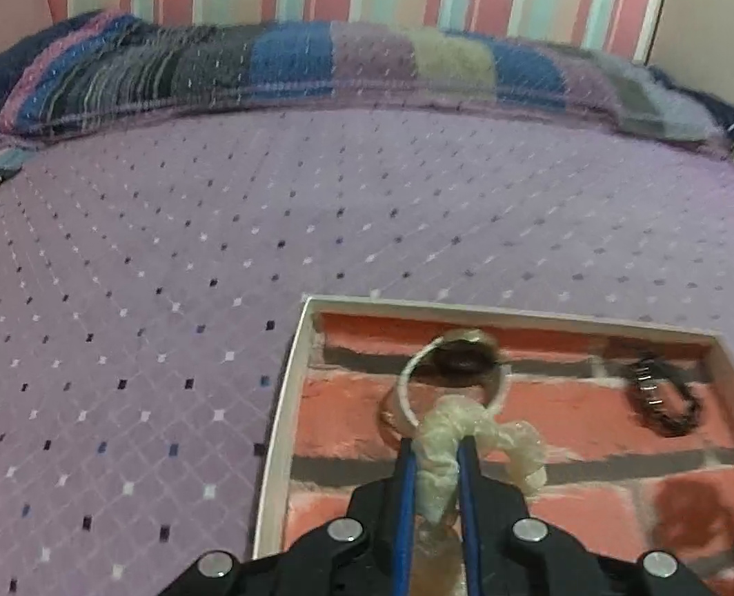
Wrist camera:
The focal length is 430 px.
Prompt: Camera-to-cream fabric scrunchie at (439, 460) range, in meters? Format: JSON
Response: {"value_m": 0.105}

Prompt: For the spot at pixel (715, 70) and the spot at pixel (103, 107), how much farther from the camera is the first, in meters? Format: JSON
Response: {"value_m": 0.157}

Prompt: Camera distance of the spot at pixel (483, 276), in meters? Format: JSON
Response: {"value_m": 0.349}

